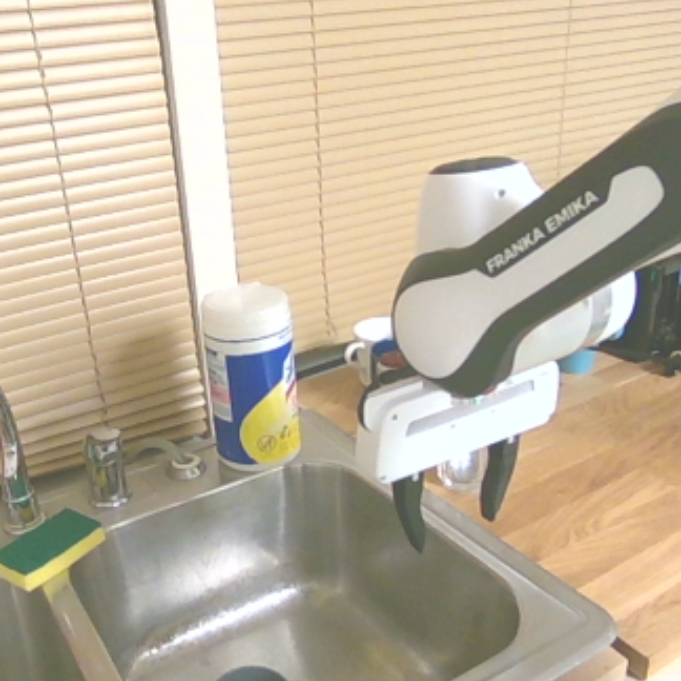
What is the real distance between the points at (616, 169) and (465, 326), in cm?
13.5
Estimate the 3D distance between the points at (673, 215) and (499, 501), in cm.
43.3
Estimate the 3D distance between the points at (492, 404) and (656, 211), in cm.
33.4
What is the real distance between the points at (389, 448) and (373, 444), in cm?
1.5
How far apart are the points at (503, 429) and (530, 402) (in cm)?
3.5
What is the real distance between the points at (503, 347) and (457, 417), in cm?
20.8
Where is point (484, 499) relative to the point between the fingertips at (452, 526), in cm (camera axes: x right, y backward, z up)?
3.4, -1.4, 2.4
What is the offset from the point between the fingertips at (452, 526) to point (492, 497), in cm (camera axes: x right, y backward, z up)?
3.8, 0.0, 2.8
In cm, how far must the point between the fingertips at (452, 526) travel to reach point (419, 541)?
4.9
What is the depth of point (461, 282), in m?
0.525
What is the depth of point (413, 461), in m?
0.713
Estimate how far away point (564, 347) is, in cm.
57.2
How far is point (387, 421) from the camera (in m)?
0.684
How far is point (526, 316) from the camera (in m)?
0.496
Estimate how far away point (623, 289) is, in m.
0.580
